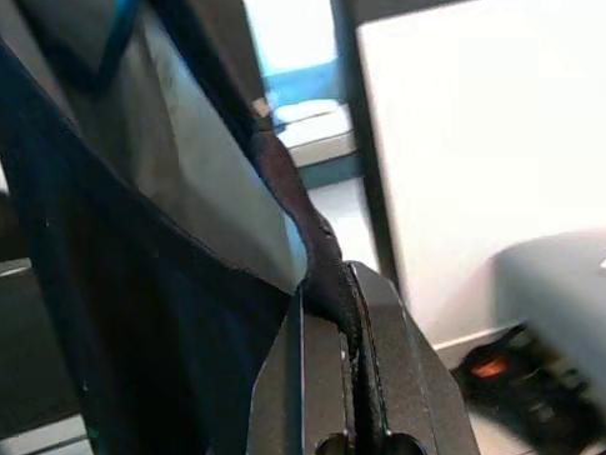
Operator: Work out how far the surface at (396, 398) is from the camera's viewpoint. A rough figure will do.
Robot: 0.07 metres from the camera.
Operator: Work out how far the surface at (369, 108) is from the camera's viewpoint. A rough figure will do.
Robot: 1.20 metres from the camera.
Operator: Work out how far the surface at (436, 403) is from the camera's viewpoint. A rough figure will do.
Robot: 0.07 metres from the camera.
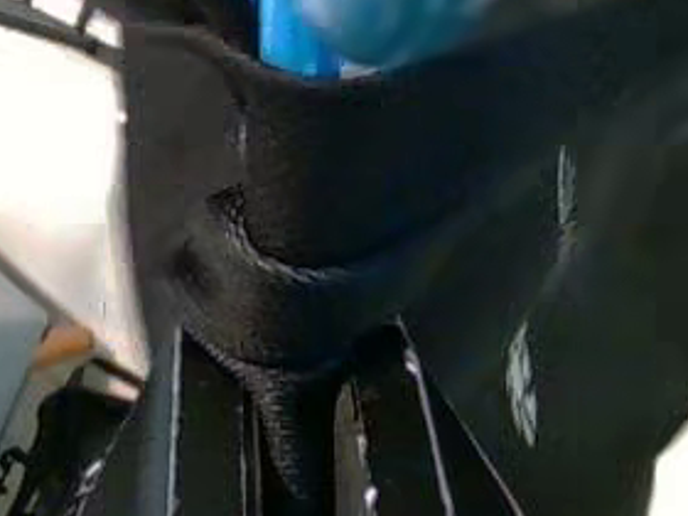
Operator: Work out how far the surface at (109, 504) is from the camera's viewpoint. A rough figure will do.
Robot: 0.08 metres from the camera.
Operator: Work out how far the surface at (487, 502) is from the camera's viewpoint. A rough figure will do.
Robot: 0.08 metres from the camera.
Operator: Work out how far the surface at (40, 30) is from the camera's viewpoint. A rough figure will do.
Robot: 0.98 metres from the camera.
